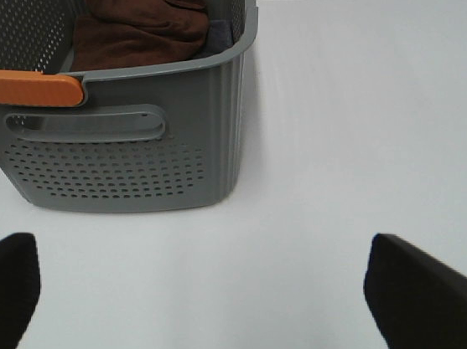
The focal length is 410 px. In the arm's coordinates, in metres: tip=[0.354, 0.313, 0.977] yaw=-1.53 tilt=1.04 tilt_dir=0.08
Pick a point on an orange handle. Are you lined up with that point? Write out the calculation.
Orange handle: pixel (9, 84)
Spot straight below the gripper: below the picture
Gap right in the picture ≈ -0.124 m
Gap up in the picture ≈ 0.146 m
Picture right, in the arm's axes = (cos(yaw), sin(yaw)) = (cos(-1.53), sin(-1.53)) = (0.041, -0.999)
Picture up, in the arm's axes = (-sin(yaw), cos(yaw)) = (0.999, 0.041)
Move = gap right · picture right + gap up · picture up = -0.124 · (0.041, -0.999) + 0.146 · (0.999, 0.041) = (0.141, 0.130) m
Goal = tip + move = (0.354, 0.313) + (0.141, 0.130) = (0.495, 0.443) m
Distance to move = √(0.141² + 0.130²) = 0.192 m
Lined up (within 0.02 m)? 0.192 ≥ 0.02, so no
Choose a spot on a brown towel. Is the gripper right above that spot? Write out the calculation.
Brown towel: pixel (138, 25)
Spot straight below the gripper: below the picture
Gap right in the picture ≈ -0.090 m
Gap up in the picture ≈ 0.399 m
Picture right, in the arm's axes = (cos(yaw), sin(yaw)) = (cos(-1.53), sin(-1.53)) = (0.041, -0.999)
Picture up, in the arm's axes = (-sin(yaw), cos(yaw)) = (0.999, 0.041)
Move = gap right · picture right + gap up · picture up = -0.090 · (0.041, -0.999) + 0.399 · (0.999, 0.041) = (0.395, 0.106) m
Goal = tip + move = (0.354, 0.313) + (0.395, 0.106) = (0.749, 0.419) m
Distance to move = √(0.395² + 0.106²) = 0.409 m
Lined up (within 0.02 m)? 0.409 ≥ 0.02, so no
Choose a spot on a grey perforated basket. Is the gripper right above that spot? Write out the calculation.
Grey perforated basket: pixel (121, 146)
Spot straight below the gripper: below the picture
Gap right in the picture ≈ -0.070 m
Gap up in the picture ≈ 0.155 m
Picture right, in the arm's axes = (cos(yaw), sin(yaw)) = (cos(-1.53), sin(-1.53)) = (0.041, -0.999)
Picture up, in the arm's axes = (-sin(yaw), cos(yaw)) = (0.999, 0.041)
Move = gap right · picture right + gap up · picture up = -0.070 · (0.041, -0.999) + 0.155 · (0.999, 0.041) = (0.152, 0.076) m
Goal = tip + move = (0.354, 0.313) + (0.152, 0.076) = (0.506, 0.389) m
Distance to move = √(0.152² + 0.076²) = 0.170 m
Lined up (within 0.02 m)? 0.170 ≥ 0.02, so no
